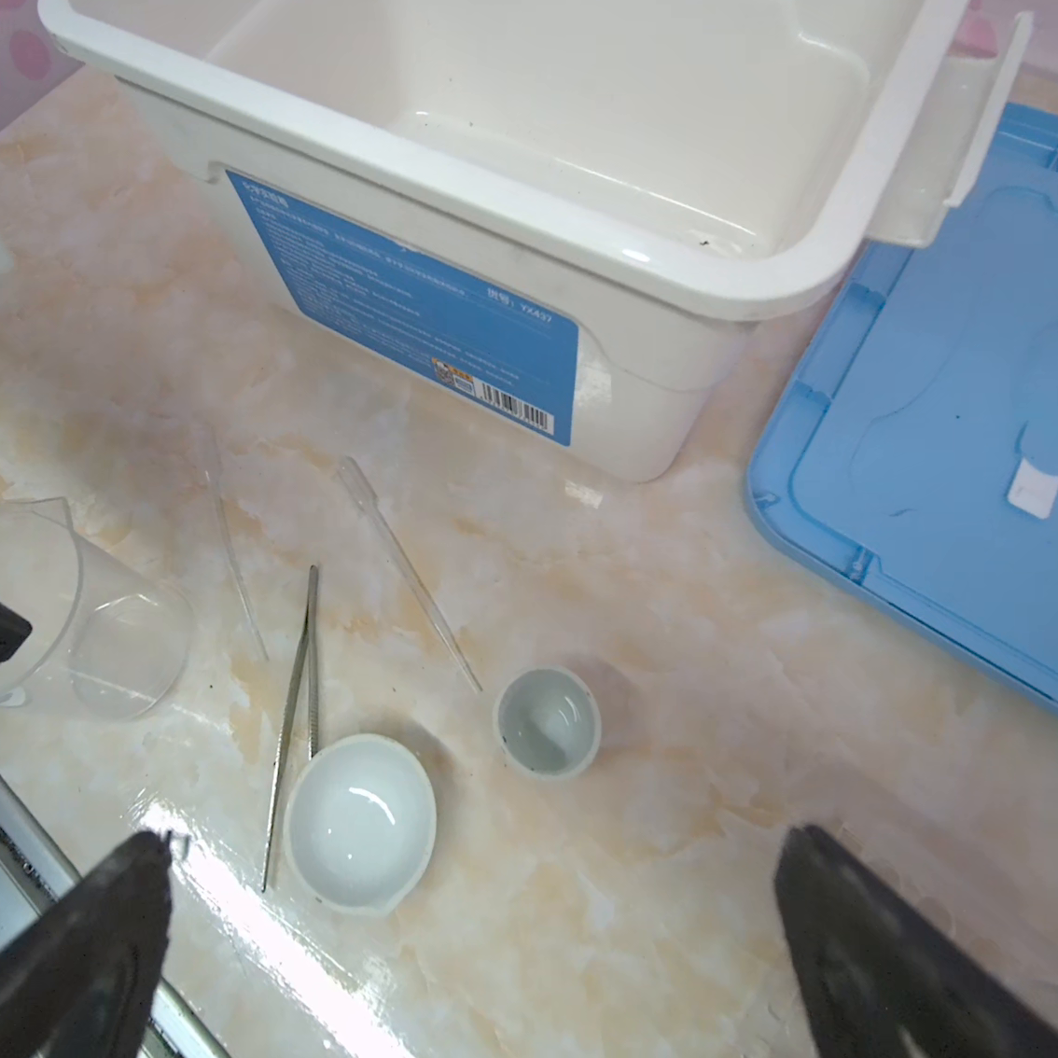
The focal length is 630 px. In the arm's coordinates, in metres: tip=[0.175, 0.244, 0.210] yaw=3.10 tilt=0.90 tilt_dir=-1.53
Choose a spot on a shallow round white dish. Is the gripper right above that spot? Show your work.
Shallow round white dish: at (361, 821)
Spot straight below the gripper: (512, 833)
Offset right in the image ≈ -0.066 m
Offset up in the image ≈ 0.004 m
Image right, in the arm's axes = (cos(yaw), sin(yaw)) = (cos(3.10), sin(3.10)) = (-0.999, 0.042)
Image up, in the arm's axes = (-sin(yaw), cos(yaw)) = (-0.042, -0.999)
Move = offset right × image right + offset up × image up = -0.066 × (-0.999, 0.042) + 0.004 × (-0.042, -0.999) = (0.066, -0.007) m
Goal = tip + move = (0.175, 0.244) + (0.066, -0.007) = (0.241, 0.237) m
Distance to move = √(0.066² + (-0.007)²) = 0.066 m
Lined up (within 0.02 m)? 0.066 ≥ 0.02, so no
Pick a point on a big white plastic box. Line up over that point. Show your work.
Big white plastic box: at (635, 129)
Spot straight below the gripper: (512, 833)
Offset right in the image ≈ 0.088 m
Offset up in the image ≈ 0.361 m
Image right, in the arm's axes = (cos(yaw), sin(yaw)) = (cos(3.10), sin(3.10)) = (-0.999, 0.042)
Image up, in the arm's axes = (-sin(yaw), cos(yaw)) = (-0.042, -0.999)
Move = offset right × image right + offset up × image up = 0.088 × (-0.999, 0.042) + 0.361 × (-0.042, -0.999) = (-0.103, -0.357) m
Goal = tip + move = (0.175, 0.244) + (-0.103, -0.357) = (0.072, -0.113) m
Distance to move = √((-0.103)² + (-0.357)²) = 0.372 m
Lined up before the move (within 0.02 m)? 0.372 ≥ 0.02, so no
